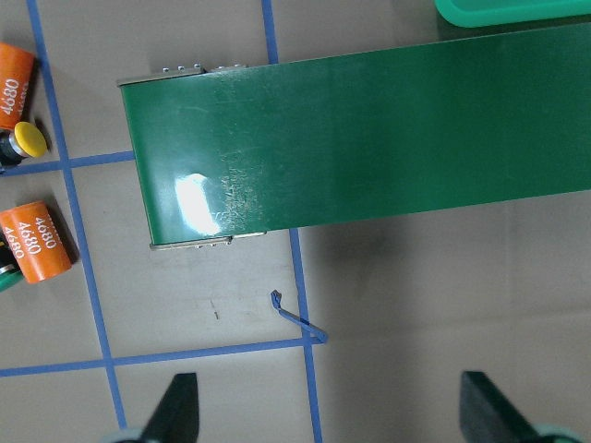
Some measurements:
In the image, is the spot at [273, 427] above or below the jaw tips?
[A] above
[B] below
B
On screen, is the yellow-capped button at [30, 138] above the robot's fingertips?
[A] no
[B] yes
B
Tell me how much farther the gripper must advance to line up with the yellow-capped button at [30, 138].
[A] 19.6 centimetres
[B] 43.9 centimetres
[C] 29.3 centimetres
C
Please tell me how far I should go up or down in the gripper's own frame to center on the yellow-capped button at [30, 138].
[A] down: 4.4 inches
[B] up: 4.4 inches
B
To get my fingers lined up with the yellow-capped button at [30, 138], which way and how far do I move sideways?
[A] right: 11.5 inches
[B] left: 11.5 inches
B
